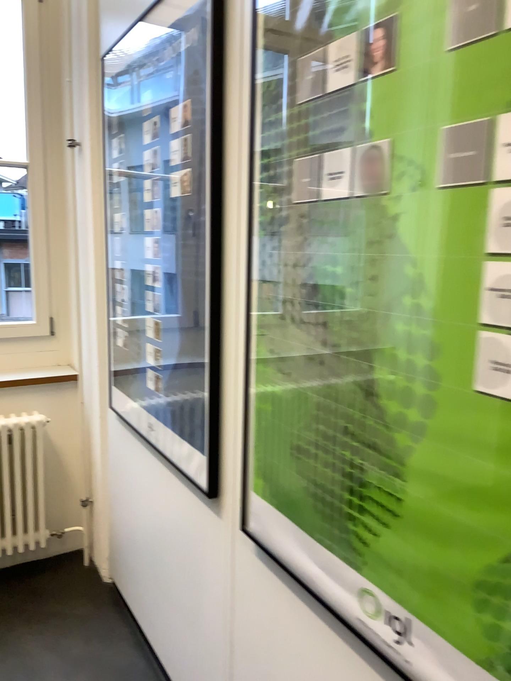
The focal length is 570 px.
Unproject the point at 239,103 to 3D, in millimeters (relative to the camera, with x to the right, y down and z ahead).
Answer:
(-32, -494, 1219)

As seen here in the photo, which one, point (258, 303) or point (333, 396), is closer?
point (333, 396)

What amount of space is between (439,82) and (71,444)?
7.75 feet

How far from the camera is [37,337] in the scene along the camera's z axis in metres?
2.69

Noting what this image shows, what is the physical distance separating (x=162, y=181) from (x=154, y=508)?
3.47 feet

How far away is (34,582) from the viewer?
97.3 inches

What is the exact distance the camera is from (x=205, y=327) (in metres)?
1.41

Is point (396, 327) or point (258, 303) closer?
point (396, 327)

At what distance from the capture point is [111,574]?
8.11 ft

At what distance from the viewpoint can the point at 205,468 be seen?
1488 millimetres

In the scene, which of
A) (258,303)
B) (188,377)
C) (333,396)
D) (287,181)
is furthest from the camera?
(188,377)

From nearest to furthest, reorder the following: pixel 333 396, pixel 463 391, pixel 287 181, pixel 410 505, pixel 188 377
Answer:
pixel 463 391
pixel 410 505
pixel 333 396
pixel 287 181
pixel 188 377

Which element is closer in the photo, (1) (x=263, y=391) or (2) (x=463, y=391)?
(2) (x=463, y=391)

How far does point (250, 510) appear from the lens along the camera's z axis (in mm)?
1295

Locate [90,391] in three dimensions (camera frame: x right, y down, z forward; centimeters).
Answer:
(-68, 24, 235)

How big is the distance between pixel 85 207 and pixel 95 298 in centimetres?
34

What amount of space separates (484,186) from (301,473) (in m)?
0.61

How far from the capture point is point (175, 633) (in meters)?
1.79

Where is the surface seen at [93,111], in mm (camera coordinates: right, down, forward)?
(-599, -822, 2102)

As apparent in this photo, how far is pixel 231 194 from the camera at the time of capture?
4.16 feet

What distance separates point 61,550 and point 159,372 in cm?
149

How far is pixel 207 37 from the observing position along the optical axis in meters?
1.33

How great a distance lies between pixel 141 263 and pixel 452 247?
122 centimetres
